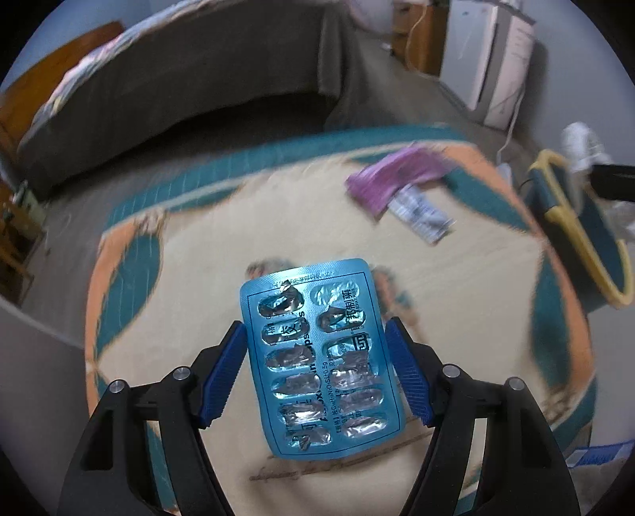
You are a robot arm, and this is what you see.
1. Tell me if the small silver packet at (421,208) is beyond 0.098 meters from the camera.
yep
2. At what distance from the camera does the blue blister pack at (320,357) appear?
around 0.104 meters
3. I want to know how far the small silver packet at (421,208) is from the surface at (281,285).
around 0.149 meters
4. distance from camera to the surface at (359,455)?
around 0.118 meters
